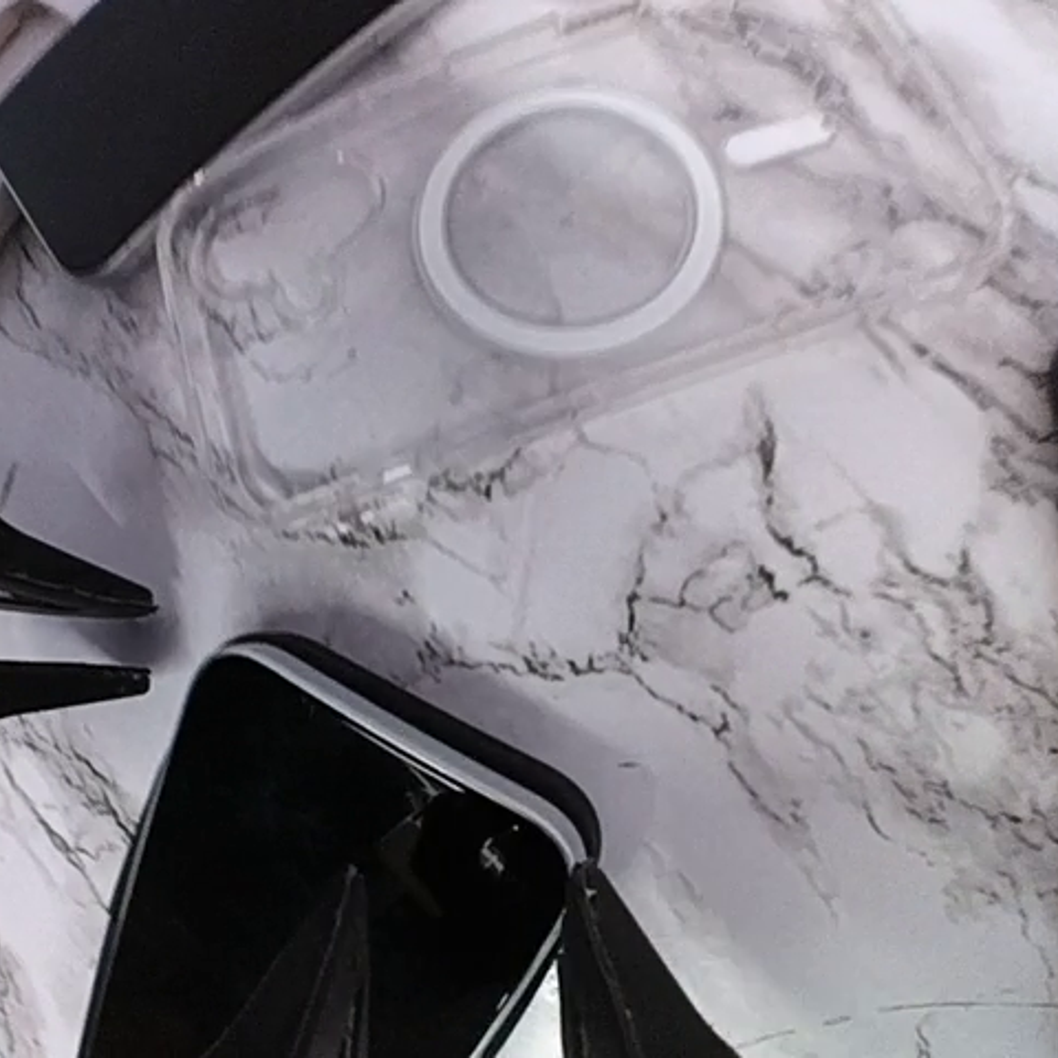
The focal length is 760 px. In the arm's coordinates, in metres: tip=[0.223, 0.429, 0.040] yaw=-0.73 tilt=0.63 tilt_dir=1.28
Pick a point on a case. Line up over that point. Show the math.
Case: pixel (585, 243)
Where the gripper would land: (486, 881)
Gap right in the picture ≈ 0.015 m
Gap up in the picture ≈ 0.103 m
Picture right, in the arm's axes = (cos(yaw), sin(yaw)) = (cos(-0.73), sin(-0.73)) = (0.745, -0.667)
Picture up, in the arm's axes = (-sin(yaw), cos(yaw)) = (0.667, 0.745)
Move = gap right × picture right + gap up × picture up = 0.015 × (0.745, -0.667) + 0.103 × (0.667, 0.745) = (0.080, 0.067) m
New position = tip + move = (0.223, 0.429) + (0.080, 0.067) = (0.303, 0.496) m
Length of the move = √(0.080² + 0.067²) = 0.104 m
Lined up before the move (within 0.02 m)? 0.104 ≥ 0.02, so no
